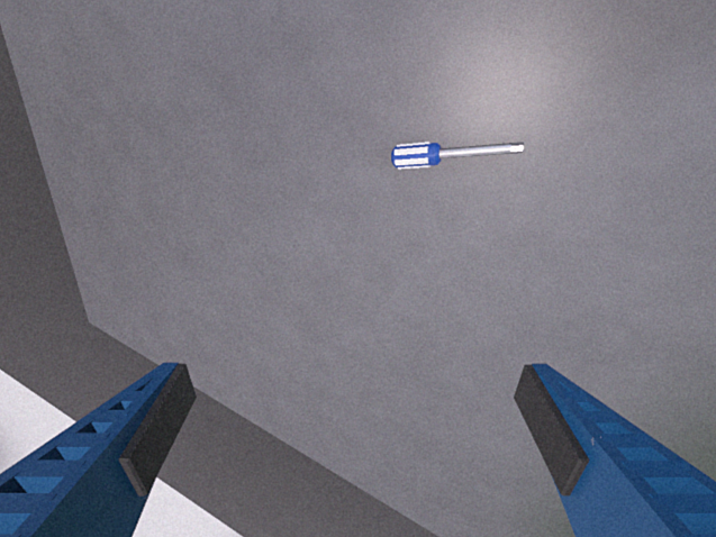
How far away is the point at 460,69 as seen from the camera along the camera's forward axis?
0.30 meters

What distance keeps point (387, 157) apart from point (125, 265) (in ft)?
1.92

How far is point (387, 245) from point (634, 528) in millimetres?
365

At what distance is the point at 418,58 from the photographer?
1.022ft

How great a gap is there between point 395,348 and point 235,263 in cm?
28.0

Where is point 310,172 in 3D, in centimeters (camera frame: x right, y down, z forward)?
(-5.6, -11.5, 41.1)

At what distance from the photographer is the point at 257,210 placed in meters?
0.47

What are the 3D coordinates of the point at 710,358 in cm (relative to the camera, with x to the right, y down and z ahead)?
(34.4, 8.8, 33.4)

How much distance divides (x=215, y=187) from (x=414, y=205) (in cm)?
28.5

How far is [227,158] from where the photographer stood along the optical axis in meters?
0.45

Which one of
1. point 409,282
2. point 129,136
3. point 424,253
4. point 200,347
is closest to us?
point 424,253

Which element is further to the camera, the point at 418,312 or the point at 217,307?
the point at 217,307

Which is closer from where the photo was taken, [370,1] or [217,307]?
[370,1]

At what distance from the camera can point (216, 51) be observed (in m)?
0.39

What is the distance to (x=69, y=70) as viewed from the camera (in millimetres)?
486

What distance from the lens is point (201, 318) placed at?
2.147 feet

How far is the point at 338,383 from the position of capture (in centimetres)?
58.3
